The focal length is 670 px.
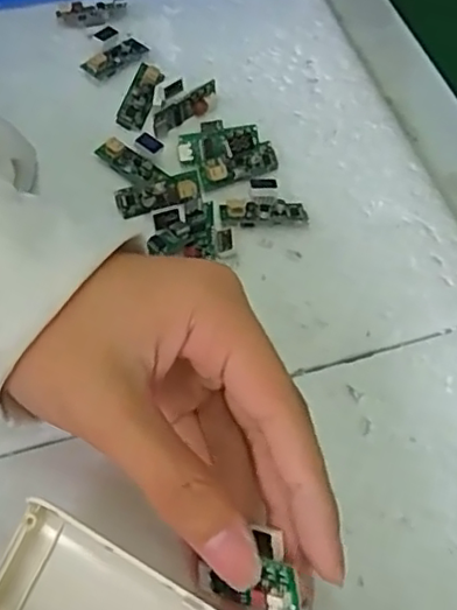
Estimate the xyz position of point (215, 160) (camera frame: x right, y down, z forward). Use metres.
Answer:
(-0.006, -0.068, 0.312)

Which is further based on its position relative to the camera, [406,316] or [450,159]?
[450,159]

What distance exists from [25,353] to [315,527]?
99mm

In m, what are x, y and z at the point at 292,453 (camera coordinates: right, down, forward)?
(0.017, 0.042, 0.210)

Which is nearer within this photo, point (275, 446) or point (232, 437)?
point (275, 446)

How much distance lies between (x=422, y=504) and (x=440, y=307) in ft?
0.27

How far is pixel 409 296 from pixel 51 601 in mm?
186

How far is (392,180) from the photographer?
32.9cm

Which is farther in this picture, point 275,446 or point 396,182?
point 396,182

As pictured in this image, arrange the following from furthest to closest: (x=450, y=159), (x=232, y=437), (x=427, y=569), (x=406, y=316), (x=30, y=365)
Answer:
(x=450, y=159), (x=406, y=316), (x=427, y=569), (x=232, y=437), (x=30, y=365)

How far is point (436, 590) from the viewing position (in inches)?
10.45

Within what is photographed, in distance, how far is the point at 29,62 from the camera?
0.33 m

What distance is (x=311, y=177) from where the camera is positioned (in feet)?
1.06

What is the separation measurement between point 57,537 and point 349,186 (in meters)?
0.20

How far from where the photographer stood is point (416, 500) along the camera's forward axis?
276 millimetres

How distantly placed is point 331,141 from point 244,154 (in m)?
0.05

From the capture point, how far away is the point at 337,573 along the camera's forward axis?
0.683ft

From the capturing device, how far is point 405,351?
0.977 ft

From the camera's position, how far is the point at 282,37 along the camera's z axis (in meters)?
0.36

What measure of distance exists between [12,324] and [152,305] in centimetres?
4.5

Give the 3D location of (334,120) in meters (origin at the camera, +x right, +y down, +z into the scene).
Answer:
(0.053, -0.094, 0.340)

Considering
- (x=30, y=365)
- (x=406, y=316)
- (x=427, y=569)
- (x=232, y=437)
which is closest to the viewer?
(x=30, y=365)

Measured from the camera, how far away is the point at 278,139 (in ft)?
1.09
